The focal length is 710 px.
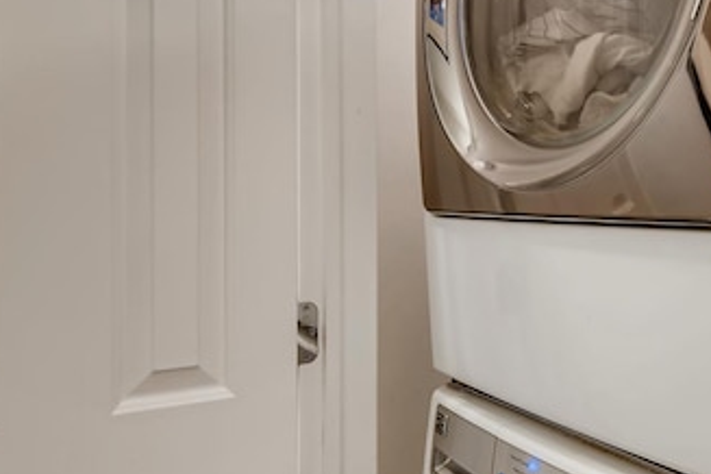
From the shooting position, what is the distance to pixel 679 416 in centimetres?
70

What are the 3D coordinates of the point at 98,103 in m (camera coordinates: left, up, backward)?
(0.38, 0.21, -1.19)

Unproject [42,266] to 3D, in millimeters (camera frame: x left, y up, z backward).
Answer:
(448, -40, -1163)

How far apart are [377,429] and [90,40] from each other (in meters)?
0.88

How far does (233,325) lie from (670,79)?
88 centimetres

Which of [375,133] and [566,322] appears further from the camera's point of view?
[375,133]

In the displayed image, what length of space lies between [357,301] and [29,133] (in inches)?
23.9

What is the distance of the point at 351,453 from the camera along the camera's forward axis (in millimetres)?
1401

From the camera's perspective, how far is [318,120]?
4.41 ft

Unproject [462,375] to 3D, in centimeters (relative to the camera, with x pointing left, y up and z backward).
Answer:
(-17, -21, -111)

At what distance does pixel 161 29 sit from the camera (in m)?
1.22

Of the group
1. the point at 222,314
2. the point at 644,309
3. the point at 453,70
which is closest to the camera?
the point at 644,309

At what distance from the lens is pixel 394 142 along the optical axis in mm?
1539

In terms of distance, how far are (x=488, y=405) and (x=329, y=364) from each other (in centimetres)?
40

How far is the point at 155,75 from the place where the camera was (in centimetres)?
122

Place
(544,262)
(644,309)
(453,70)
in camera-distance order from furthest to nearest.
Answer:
(453,70)
(544,262)
(644,309)

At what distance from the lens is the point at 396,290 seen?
155 centimetres

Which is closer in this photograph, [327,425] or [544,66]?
[544,66]

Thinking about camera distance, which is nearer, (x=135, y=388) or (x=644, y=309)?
(x=644, y=309)

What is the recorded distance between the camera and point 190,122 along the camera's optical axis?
1.25 meters

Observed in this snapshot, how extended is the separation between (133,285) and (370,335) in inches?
17.3

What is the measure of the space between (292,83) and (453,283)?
491mm

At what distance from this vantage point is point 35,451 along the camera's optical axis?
46.2 inches
